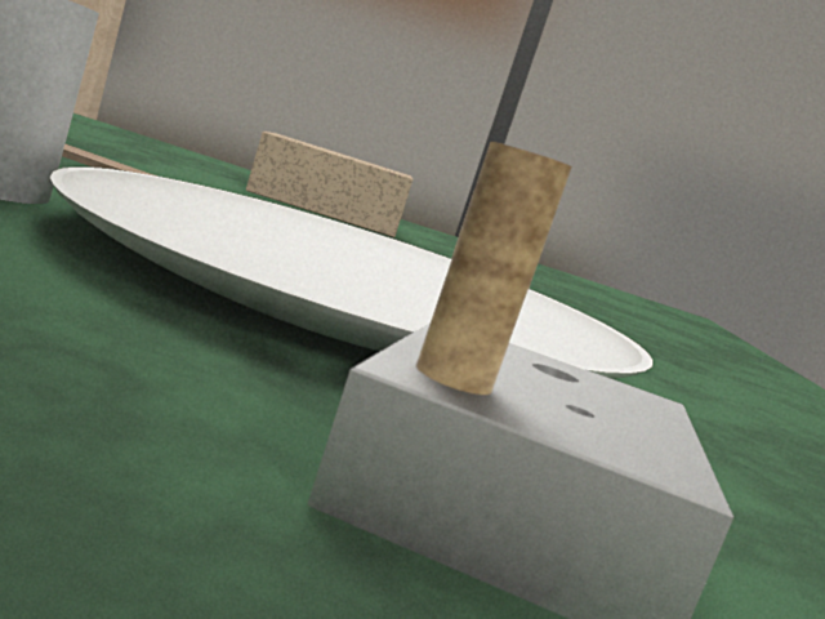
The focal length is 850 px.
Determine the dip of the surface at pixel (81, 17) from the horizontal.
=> about 89 degrees
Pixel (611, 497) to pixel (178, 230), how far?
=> about 242mm
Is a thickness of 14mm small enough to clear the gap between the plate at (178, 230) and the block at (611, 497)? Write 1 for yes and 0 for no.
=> 0
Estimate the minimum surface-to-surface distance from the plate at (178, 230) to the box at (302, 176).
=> about 194mm
